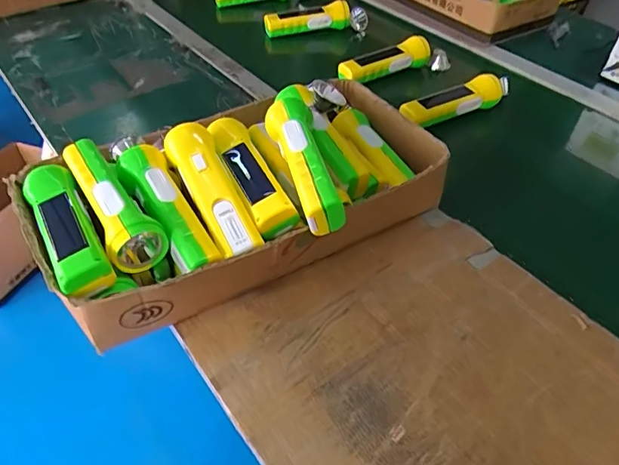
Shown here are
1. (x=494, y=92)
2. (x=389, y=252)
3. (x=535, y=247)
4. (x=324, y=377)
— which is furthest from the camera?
(x=535, y=247)

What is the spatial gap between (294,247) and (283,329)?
0.262ft

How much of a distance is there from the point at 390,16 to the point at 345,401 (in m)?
0.952

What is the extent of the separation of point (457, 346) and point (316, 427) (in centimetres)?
15.3

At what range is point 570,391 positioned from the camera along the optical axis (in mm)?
433

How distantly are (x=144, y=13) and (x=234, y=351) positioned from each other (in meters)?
0.818

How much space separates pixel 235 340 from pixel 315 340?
0.076 m

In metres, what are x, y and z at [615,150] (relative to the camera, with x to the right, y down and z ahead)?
(0.553, -0.148, 0.885)

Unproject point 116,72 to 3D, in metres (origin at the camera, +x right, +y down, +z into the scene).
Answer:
(-0.330, -0.275, 0.838)

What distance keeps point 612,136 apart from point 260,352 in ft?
2.574

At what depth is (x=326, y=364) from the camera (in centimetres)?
44.8

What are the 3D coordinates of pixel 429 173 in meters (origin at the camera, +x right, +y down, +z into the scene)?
(0.131, -0.064, 0.532)

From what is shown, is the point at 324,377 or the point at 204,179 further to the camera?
the point at 204,179

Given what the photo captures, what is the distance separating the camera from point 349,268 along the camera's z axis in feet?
1.716

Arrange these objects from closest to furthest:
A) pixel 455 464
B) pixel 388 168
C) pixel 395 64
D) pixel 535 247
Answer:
1. pixel 455 464
2. pixel 388 168
3. pixel 395 64
4. pixel 535 247

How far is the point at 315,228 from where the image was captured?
1.496ft

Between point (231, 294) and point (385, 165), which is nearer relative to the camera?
point (231, 294)

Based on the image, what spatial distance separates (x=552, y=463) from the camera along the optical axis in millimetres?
394

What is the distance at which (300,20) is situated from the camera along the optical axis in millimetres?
954

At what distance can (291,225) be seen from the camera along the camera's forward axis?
48.1 centimetres

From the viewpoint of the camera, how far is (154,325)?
0.457 m

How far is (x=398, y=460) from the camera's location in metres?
0.389

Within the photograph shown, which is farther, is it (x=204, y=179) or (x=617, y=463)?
(x=204, y=179)
